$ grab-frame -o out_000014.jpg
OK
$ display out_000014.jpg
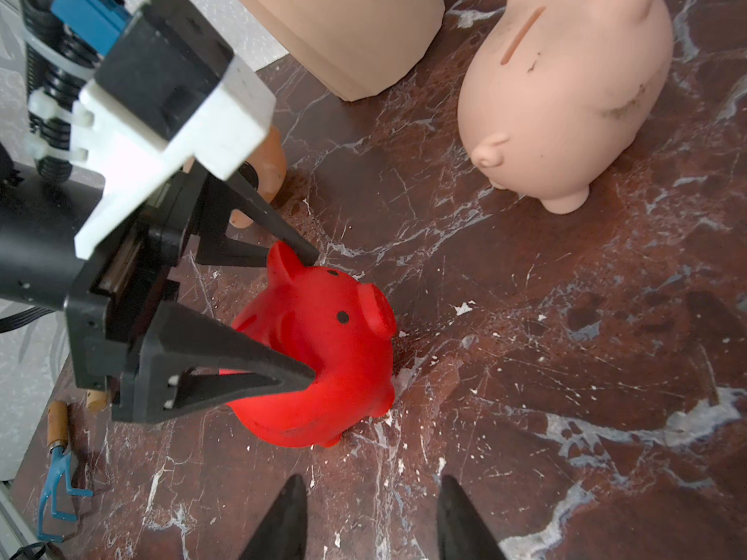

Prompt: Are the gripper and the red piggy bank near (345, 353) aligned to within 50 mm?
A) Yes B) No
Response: A)

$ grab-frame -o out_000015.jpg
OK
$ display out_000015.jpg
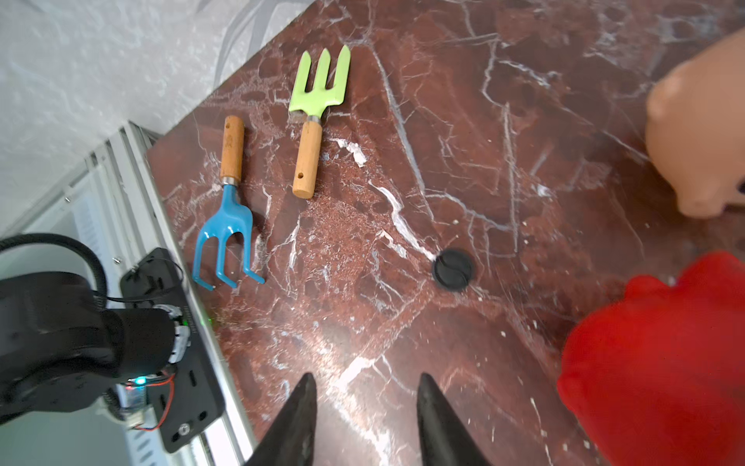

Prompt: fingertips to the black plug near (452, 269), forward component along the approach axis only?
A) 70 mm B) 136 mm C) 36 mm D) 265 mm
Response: B)

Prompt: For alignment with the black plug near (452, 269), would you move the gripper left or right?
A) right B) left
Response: A)

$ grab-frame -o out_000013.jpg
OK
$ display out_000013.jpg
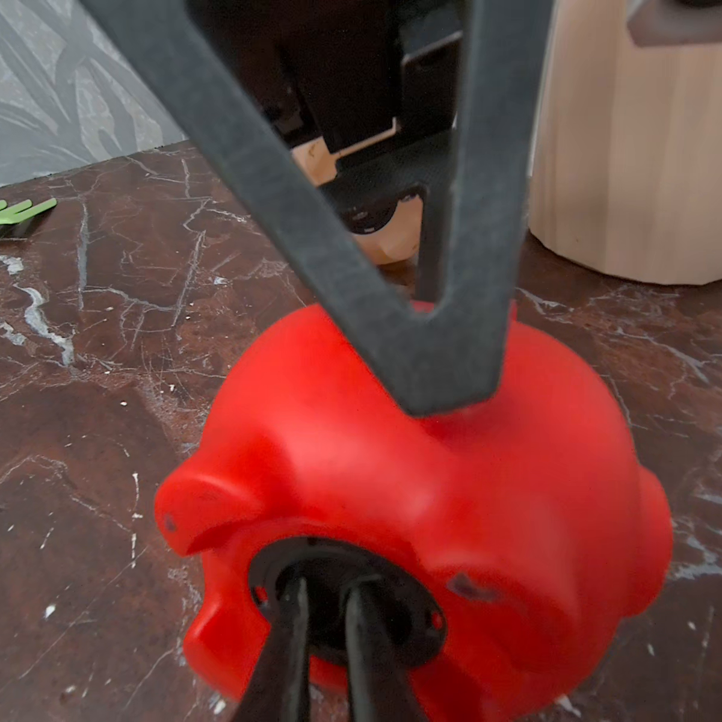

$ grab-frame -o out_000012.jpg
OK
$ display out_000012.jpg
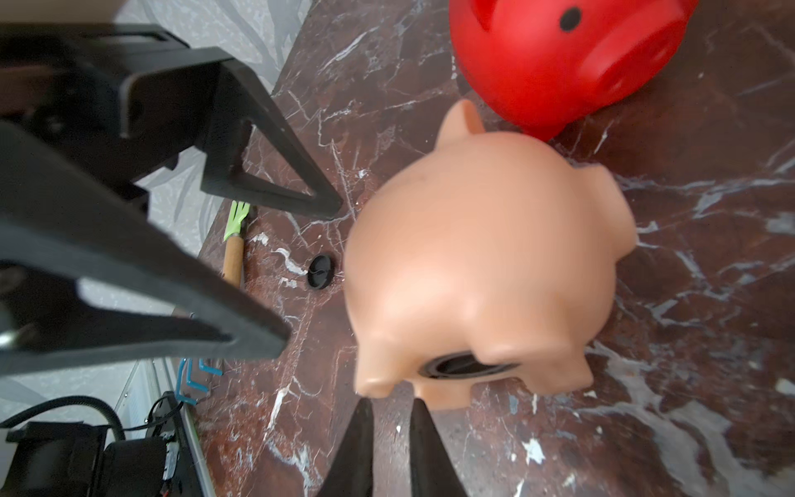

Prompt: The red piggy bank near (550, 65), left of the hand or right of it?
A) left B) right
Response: B)

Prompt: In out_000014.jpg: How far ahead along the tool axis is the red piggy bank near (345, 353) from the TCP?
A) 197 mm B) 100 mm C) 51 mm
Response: B)

